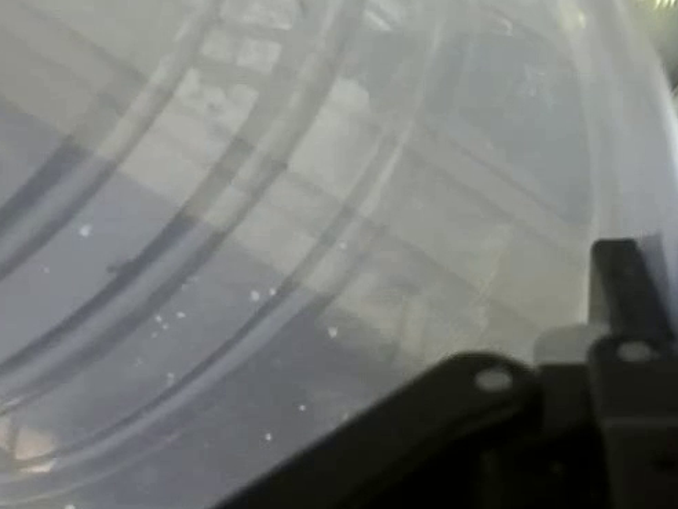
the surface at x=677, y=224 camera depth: 6.0 inches
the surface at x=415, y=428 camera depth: 4.4 inches
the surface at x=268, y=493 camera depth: 4.0 inches
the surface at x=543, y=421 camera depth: 4.7 inches
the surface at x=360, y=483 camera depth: 4.0 inches
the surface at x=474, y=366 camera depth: 4.8 inches
